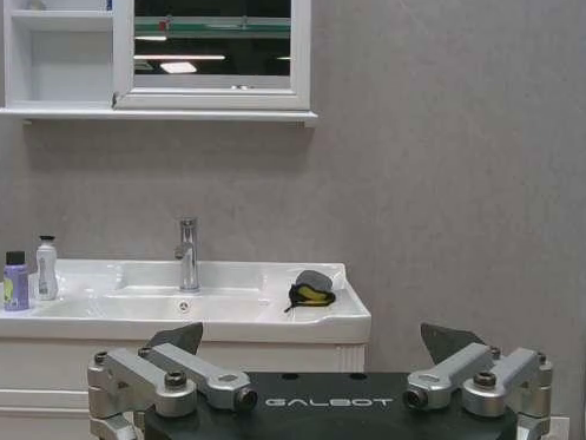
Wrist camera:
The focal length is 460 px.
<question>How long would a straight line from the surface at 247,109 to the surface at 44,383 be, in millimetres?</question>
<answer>723 millimetres</answer>
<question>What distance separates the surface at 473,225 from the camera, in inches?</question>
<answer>48.9 inches</answer>
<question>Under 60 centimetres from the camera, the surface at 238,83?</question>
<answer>No</answer>
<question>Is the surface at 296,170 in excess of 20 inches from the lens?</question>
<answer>Yes</answer>
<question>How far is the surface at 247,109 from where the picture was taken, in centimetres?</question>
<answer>112.2 centimetres</answer>
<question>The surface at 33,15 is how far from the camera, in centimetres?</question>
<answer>113.0 centimetres</answer>
